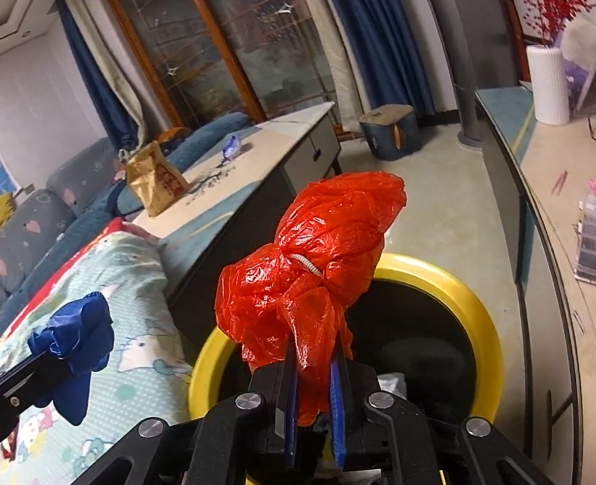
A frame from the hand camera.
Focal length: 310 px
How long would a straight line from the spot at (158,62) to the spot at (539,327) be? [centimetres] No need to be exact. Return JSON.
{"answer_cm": 308}
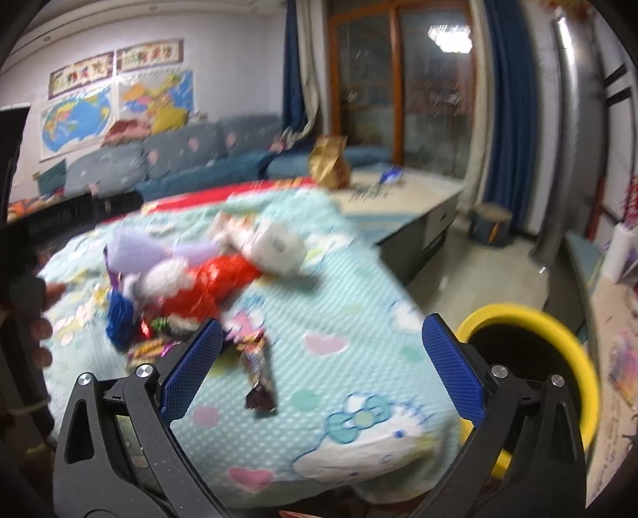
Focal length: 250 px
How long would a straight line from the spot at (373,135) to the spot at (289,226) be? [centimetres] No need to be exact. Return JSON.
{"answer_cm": 246}
